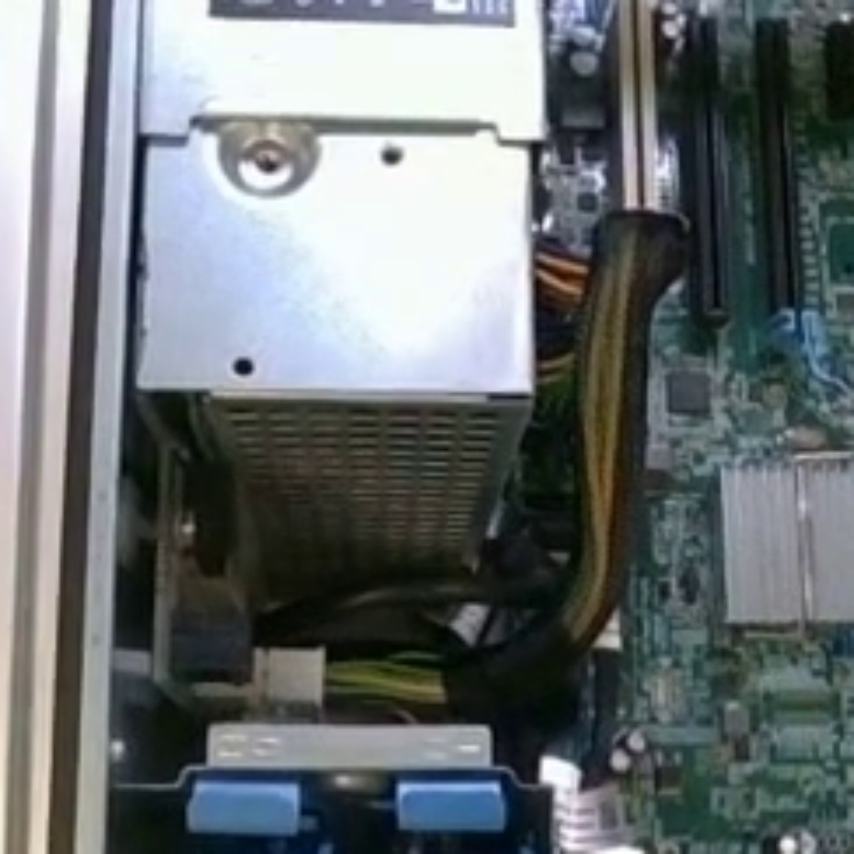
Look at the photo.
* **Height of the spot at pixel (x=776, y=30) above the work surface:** 2.5 centimeters.
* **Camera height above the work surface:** 37.2 centimeters.
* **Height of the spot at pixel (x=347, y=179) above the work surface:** 16.7 centimeters.
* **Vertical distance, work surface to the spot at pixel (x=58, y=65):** 0.0 centimeters.
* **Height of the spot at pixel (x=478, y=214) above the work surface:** 16.7 centimeters.
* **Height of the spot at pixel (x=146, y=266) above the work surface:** 16.8 centimeters.
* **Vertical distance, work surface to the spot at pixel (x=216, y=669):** 14.1 centimeters.
